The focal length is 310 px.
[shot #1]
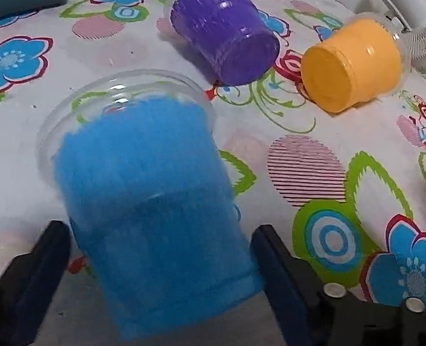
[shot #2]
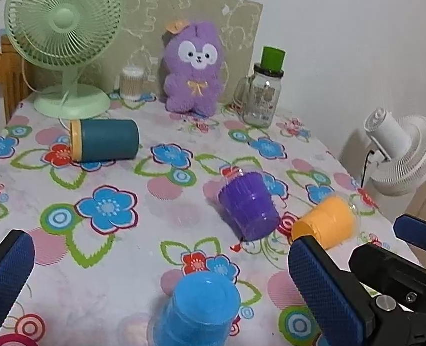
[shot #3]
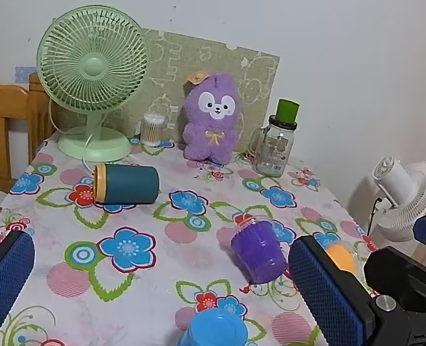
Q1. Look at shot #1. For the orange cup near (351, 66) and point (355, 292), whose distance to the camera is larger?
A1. The orange cup near (351, 66) is farther.

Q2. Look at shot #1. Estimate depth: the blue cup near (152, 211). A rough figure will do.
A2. 86 mm or so.

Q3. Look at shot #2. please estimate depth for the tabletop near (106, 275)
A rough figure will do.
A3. 308 mm or so.

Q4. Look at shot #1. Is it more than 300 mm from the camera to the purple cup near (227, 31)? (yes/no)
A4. No.

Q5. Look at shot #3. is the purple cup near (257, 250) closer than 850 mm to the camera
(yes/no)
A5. Yes.

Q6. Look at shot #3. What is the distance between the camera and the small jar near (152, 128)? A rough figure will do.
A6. The small jar near (152, 128) sits about 751 mm away.

